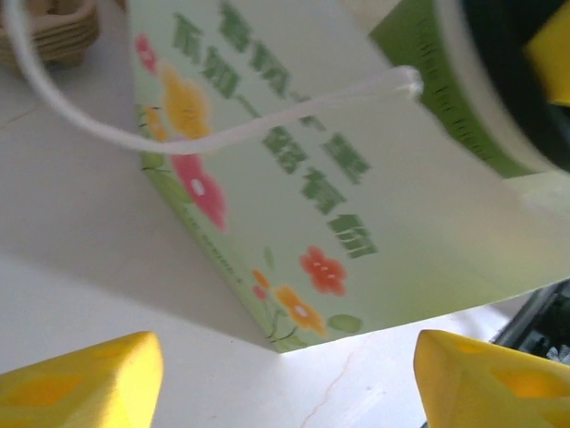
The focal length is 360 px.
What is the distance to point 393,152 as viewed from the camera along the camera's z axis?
10.6 cm

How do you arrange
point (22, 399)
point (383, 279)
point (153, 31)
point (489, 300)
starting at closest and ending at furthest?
point (22, 399) < point (489, 300) < point (383, 279) < point (153, 31)

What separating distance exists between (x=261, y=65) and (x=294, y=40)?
0.92 inches

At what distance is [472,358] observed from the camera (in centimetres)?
7.4

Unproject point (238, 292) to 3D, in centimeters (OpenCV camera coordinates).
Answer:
(-3.8, 6.5, 30.2)

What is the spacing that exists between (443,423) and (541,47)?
0.09 m

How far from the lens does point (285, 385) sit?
11.67 inches

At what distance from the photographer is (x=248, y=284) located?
26.9cm

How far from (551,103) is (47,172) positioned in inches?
13.40

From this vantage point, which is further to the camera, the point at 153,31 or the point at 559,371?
the point at 153,31

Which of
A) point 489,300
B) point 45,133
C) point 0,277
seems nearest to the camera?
point 489,300

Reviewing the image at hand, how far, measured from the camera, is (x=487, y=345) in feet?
0.26

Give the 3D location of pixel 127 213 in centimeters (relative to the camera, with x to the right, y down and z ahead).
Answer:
(-13.6, -0.1, 31.0)

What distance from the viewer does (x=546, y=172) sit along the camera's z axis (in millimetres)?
102

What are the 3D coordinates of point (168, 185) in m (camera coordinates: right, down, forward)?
(-0.094, -0.023, 0.292)

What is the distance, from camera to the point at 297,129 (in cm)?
13.8

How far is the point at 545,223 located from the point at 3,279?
1.058 feet

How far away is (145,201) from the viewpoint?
1.051ft

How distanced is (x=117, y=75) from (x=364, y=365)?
0.37 m

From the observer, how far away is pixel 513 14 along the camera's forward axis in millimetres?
88

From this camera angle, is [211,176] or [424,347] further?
[211,176]

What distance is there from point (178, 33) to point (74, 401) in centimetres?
15.8

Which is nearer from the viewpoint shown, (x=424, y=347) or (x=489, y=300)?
(x=424, y=347)
